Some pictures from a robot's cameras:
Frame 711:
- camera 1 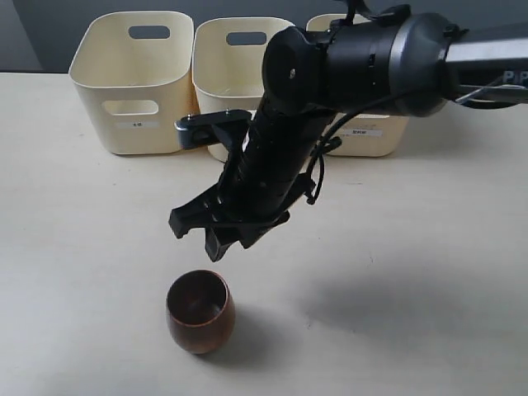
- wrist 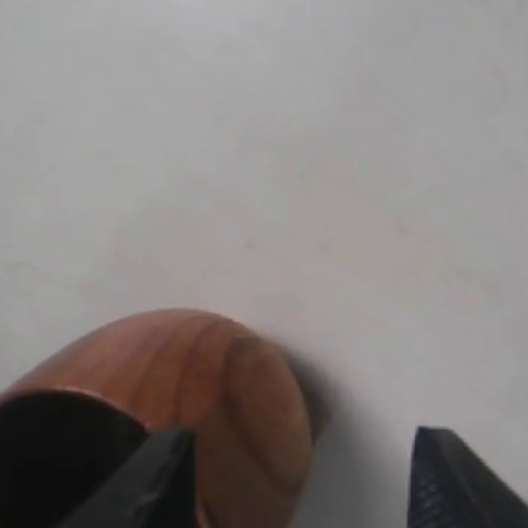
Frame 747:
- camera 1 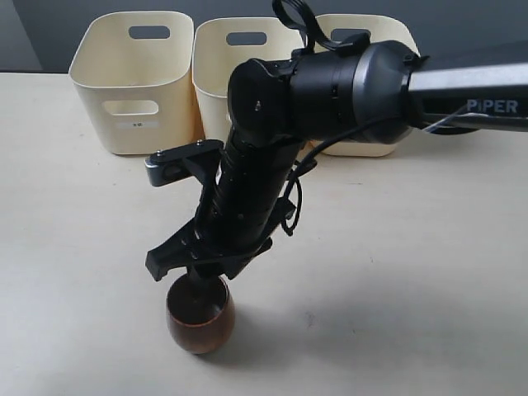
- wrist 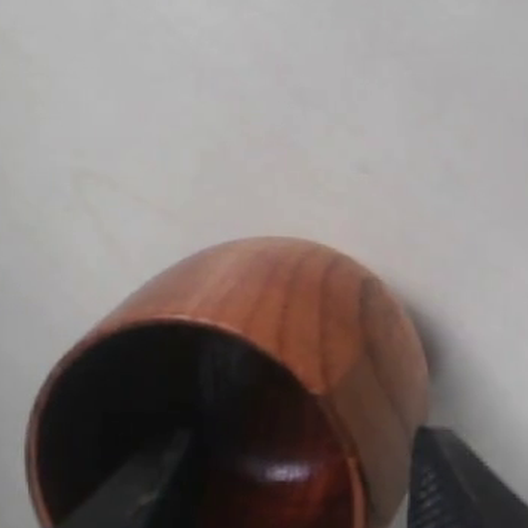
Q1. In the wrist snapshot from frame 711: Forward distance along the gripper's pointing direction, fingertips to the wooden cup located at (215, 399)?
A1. 0.041 metres

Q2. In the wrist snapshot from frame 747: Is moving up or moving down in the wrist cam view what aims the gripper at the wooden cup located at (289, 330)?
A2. up

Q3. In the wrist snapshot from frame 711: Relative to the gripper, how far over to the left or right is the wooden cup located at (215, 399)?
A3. 0.019 metres to the left

